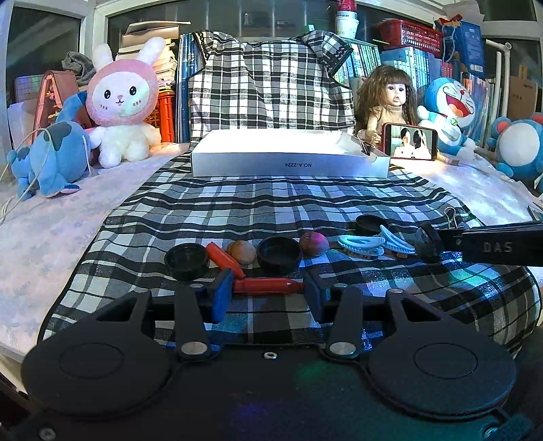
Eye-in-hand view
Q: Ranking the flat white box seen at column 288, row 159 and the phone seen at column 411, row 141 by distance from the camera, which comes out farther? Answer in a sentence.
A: That's the phone.
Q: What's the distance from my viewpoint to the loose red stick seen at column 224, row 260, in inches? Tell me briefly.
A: Looks like 7.1in.
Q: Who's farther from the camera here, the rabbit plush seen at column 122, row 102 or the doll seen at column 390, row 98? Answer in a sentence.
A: That's the doll.
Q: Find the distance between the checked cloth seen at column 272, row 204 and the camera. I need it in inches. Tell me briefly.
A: About 11.0in from the camera.
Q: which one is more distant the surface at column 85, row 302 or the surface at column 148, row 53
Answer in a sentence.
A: The surface at column 148, row 53 sits farther back.
